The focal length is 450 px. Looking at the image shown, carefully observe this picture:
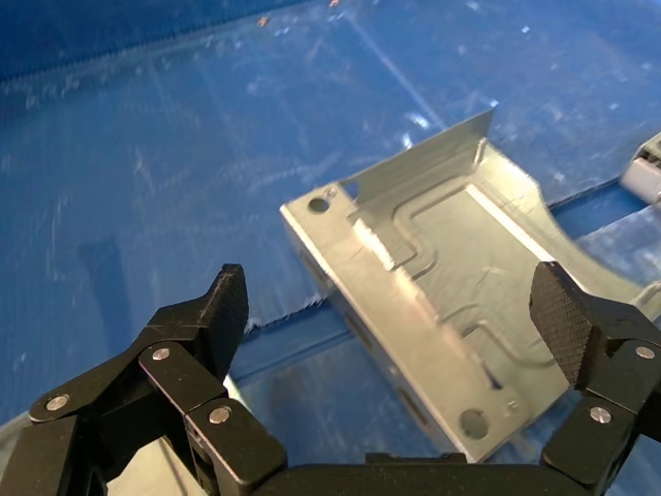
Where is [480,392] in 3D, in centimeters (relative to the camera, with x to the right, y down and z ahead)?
(4.5, 4.3, 13.1)

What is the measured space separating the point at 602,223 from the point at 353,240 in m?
0.124

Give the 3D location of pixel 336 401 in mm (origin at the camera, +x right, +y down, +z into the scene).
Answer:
(2, 57, 165)

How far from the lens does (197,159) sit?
0.247 meters

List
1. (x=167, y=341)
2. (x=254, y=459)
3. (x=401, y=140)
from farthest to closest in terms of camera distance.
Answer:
(x=401, y=140), (x=167, y=341), (x=254, y=459)

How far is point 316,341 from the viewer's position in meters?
0.180

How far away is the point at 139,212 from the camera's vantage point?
228mm

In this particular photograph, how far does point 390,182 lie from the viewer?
0.206 m

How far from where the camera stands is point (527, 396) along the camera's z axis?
15.1 centimetres

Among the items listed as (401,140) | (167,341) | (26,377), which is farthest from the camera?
(401,140)

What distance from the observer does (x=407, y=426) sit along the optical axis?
15.7cm

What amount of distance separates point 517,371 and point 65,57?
33.2 cm

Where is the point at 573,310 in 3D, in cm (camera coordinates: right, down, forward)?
(6.9, 1.8, 12.3)

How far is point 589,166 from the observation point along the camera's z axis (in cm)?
22.1

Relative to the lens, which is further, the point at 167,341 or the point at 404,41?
the point at 404,41

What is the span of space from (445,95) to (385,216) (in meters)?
0.104

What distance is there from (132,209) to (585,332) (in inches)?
8.12

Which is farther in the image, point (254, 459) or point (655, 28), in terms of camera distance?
point (655, 28)

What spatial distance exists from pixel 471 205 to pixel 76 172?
0.207 metres

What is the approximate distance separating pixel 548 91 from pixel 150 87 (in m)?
0.244

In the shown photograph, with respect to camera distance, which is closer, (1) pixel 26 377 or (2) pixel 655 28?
(1) pixel 26 377

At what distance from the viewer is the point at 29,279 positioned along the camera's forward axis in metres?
0.210

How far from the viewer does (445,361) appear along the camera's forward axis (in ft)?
0.453
